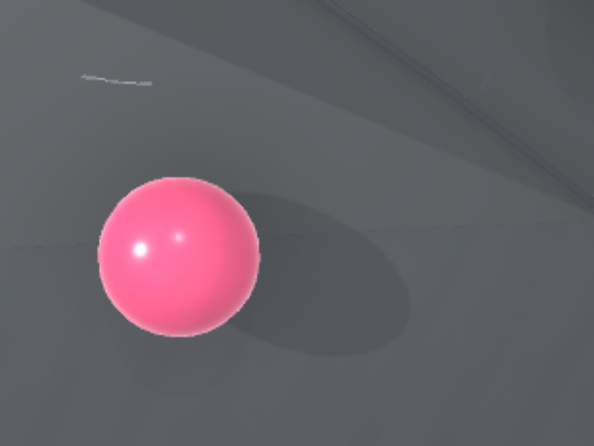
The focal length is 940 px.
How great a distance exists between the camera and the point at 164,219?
27.5cm

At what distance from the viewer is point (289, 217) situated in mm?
320

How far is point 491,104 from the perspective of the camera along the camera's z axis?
0.31m

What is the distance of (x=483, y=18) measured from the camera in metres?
0.30

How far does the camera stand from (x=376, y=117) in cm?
31.0

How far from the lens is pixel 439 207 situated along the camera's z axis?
1.046 ft

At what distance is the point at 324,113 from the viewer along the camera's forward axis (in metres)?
0.31

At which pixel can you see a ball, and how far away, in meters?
(178,256), 0.272 meters

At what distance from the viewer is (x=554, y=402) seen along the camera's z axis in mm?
339
